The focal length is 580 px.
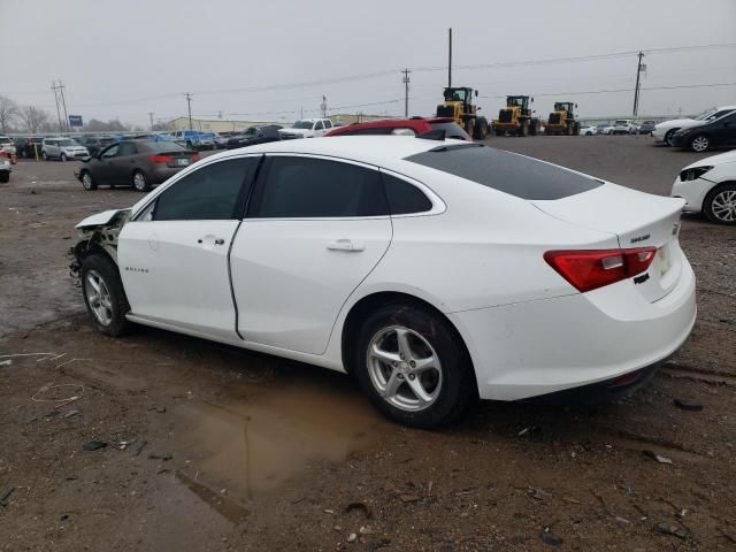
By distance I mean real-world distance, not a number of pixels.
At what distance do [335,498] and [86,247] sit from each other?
11.2 feet

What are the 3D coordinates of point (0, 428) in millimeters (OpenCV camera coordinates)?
(-2187, 907, 3463)

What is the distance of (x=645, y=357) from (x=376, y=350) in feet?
4.38

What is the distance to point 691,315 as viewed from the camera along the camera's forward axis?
3.13 meters

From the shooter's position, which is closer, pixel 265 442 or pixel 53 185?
pixel 265 442

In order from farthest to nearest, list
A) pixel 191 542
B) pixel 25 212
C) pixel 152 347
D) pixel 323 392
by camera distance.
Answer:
pixel 25 212, pixel 152 347, pixel 323 392, pixel 191 542

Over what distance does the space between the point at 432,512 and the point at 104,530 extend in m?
1.44

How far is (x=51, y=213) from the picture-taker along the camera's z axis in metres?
12.7

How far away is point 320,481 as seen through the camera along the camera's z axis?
2834mm

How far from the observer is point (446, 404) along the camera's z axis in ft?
9.87

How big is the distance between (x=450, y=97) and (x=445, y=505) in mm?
29317

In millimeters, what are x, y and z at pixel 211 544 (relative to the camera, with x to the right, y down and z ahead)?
(-654, 1119, 2424)

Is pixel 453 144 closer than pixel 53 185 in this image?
Yes

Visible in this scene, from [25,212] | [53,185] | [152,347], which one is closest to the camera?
[152,347]

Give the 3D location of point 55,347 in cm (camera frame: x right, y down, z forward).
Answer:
(-252, 58, 470)

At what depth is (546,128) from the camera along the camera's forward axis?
4078 centimetres

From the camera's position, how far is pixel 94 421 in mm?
3502

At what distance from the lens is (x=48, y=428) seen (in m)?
3.45

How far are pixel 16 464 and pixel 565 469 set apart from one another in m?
2.83

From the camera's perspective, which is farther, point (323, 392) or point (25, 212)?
point (25, 212)

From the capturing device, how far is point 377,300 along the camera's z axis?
3.14 m

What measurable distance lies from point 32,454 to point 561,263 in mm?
2937

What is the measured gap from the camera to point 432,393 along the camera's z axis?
10.2ft
